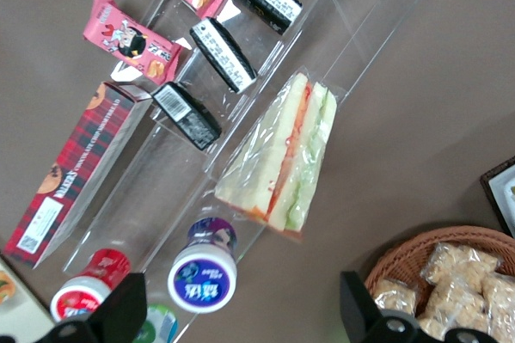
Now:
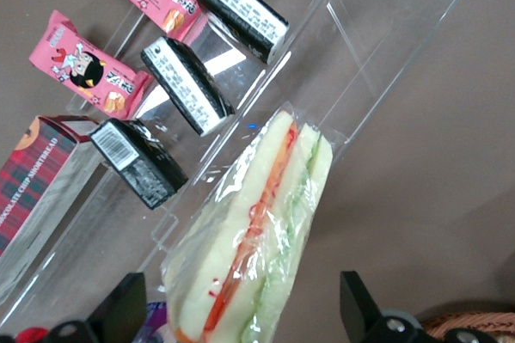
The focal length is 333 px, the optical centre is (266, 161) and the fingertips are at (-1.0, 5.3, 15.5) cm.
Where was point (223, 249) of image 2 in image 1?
[273, 164]
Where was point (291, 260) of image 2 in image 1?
[314, 172]
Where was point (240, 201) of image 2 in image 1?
[279, 135]
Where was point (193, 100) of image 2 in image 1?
[231, 66]
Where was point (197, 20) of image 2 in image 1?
out of view
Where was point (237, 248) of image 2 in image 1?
[281, 163]
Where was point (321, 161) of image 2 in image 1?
[329, 108]
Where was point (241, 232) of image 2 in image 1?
[282, 154]
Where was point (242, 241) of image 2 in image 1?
[284, 160]
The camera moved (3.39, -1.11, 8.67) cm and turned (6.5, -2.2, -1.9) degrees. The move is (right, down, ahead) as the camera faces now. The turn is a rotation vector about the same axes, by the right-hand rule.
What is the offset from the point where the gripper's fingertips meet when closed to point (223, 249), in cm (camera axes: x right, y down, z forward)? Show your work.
Match in image 1: (273, 164)
Lens distortion: small
With the camera's turn undone = (273, 164) rotated by (-6.5, 2.2, 1.9) degrees = (285, 202)
Parallax in x = 285 − 223 = 62 px
Pixels from centre = 285 − 266 = 19 px
Depth = (focal length × move right − pixels from centre × move ahead) ÷ parallax = (333 × 3.39 − 19 × 8.67) ÷ 62 = (1128.87 − 164.73) ÷ 62 = 964.14 ÷ 62 = 15.6 cm
Right of the camera = (x − centre x) × depth ÷ focal length = (223 − 266) × 15.6 ÷ 333 = -2.0 cm
Down from the camera = (y − centre y) × depth ÷ focal length = (249 − 161) × 15.6 ÷ 333 = 4.1 cm
From the fingertips = (right, down, depth) − fingertips = (-2.0, 4.1, 15.6) − (-1.0, 5.3, 15.5) = (-1.0, -1.2, 0.1) cm
Would closing now pinch that exact spot? maybe
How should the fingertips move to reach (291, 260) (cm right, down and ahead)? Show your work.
Match in image 1: (314, 172)
Lens distortion: small
With the camera's turn undone = (314, 172) rotated by (-6.5, 2.2, 1.9) degrees = (327, 212)
Parallax in y = 212 − 260 = -48 px
Pixels from centre = 212 − 161 = 51 px
Depth = (focal length × move down − pixels from centre × move ahead) ÷ parallax = (333 × (-1.11) − 51 × 8.67) ÷ (-48) = (-369.63 − 442.17) ÷ (-48) = -811.8 ÷ (-48) = 16.9 cm
Right of the camera = (x − centre x) × depth ÷ focal length = (291 − 266) × 16.9 ÷ 333 = 1.3 cm
Down from the camera = (y − centre y) × depth ÷ focal length = (260 − 161) × 16.9 ÷ 333 = 5.0 cm
From the fingertips = (right, down, depth) − fingertips = (1.3, 5.0, 16.9) − (-1.0, 5.3, 15.5) = (2.3, -0.3, 1.4) cm
Would closing now pinch that exact spot? maybe
